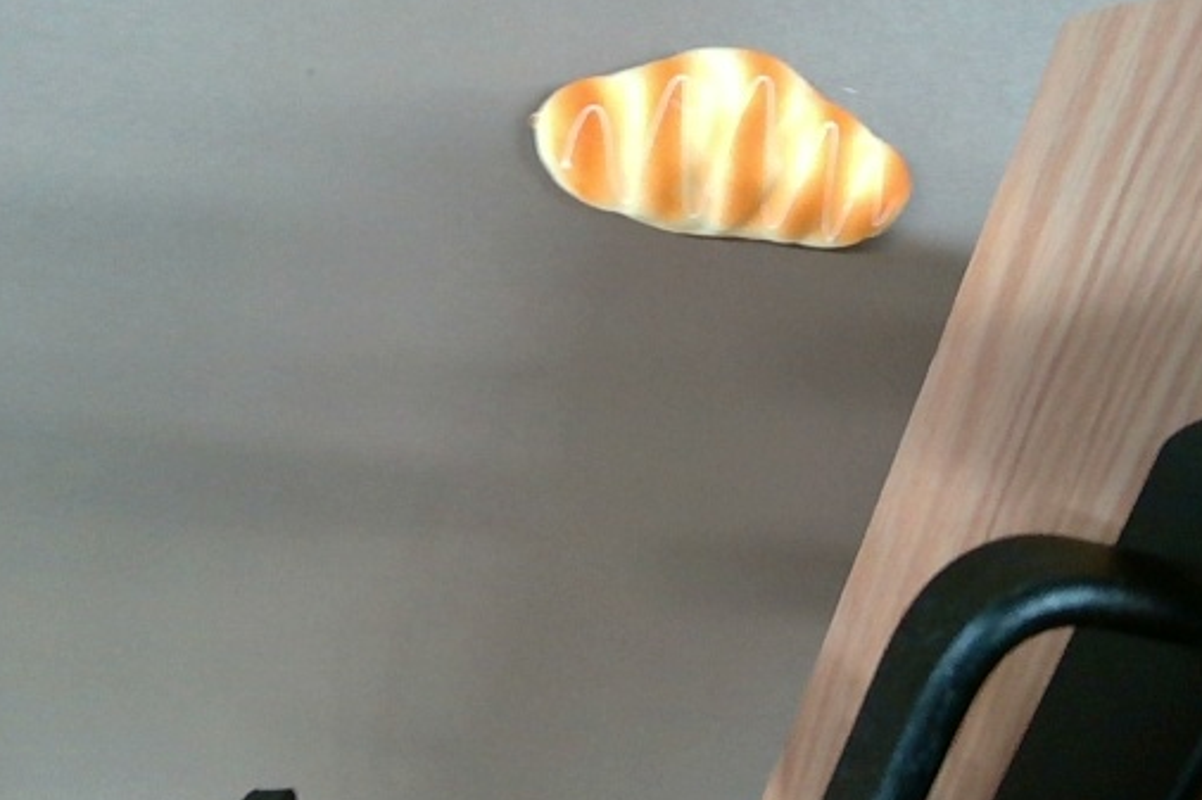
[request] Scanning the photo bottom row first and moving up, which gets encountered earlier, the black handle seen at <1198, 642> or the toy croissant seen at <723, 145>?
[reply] the black handle
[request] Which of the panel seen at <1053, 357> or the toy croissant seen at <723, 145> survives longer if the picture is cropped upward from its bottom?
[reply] the toy croissant
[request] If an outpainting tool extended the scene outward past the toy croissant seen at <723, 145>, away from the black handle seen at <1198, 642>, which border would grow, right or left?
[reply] left
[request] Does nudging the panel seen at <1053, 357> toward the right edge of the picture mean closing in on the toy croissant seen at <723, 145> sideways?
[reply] no
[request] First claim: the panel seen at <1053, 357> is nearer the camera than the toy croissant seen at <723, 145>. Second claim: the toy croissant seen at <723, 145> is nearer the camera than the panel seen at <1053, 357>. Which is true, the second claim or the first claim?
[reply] the first claim
